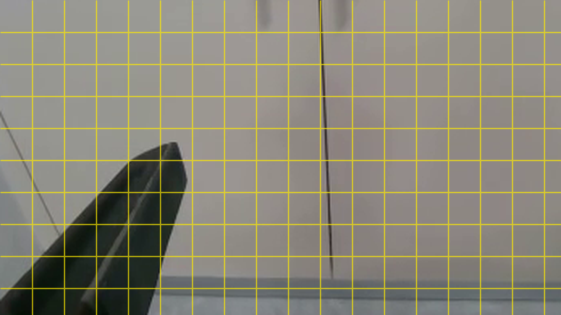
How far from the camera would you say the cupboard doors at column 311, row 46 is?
That's 58.3 centimeters.
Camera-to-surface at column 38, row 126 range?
Maybe 69.1 centimeters.
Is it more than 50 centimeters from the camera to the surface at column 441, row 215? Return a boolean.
true
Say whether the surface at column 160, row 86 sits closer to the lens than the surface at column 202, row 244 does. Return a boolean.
true
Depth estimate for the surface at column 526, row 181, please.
Around 65.1 centimeters.
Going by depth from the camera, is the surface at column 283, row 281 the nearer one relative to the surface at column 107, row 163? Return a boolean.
false
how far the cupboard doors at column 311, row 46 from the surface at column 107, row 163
My estimate is 31.6 centimeters.
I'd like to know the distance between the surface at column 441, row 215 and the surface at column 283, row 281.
Around 30.7 centimeters.
